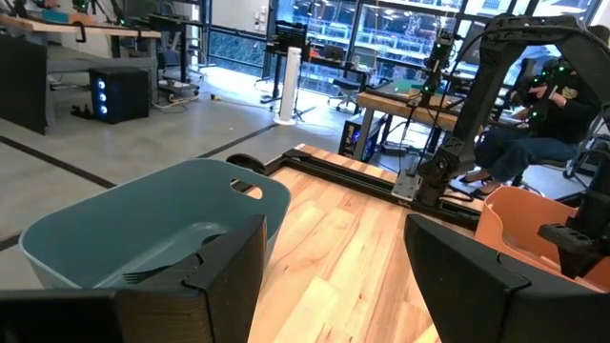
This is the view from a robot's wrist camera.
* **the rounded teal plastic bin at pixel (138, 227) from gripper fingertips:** 39.0 centimetres
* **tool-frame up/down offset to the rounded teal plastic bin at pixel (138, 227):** down 15.3 centimetres
